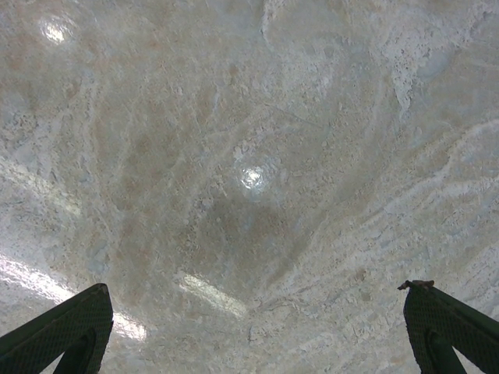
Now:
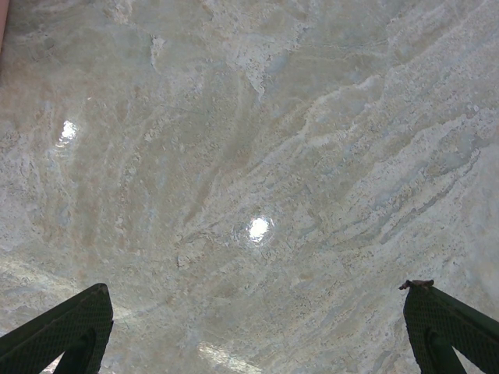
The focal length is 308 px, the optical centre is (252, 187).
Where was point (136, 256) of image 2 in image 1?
[197, 324]
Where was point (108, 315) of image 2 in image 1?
on the gripper
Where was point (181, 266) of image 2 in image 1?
[253, 341]
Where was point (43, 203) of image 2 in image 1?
[68, 238]
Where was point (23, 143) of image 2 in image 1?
[41, 137]
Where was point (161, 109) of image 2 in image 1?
[263, 110]
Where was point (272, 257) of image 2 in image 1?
[365, 335]
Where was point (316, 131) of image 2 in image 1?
[458, 174]
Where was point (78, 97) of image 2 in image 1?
[139, 68]
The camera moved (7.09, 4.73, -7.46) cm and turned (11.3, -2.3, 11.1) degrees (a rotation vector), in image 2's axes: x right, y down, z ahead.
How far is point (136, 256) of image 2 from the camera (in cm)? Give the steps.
Same point in image 1: (197, 324)
Lens distortion: small
With the camera's turn undone = (197, 324) rotated by (-11.3, 2.3, -11.1) degrees = (241, 412)
Disparity in y = 412 - 256 = 156 px
Pixels from centre = 412 - 187 = 225 px
Depth = (focal length · move down - pixels from centre · move ahead) / disparity = (308 · 4.73 - 225 · (-7.46)) / 156 = (1456.84 - (-1678.5)) / 156 = 3135.34 / 156 = 20.1 cm
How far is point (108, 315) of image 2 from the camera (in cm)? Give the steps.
Same point in image 1: it moves with the camera, so can't triangulate
Depth by eye ≈ 9.3 cm
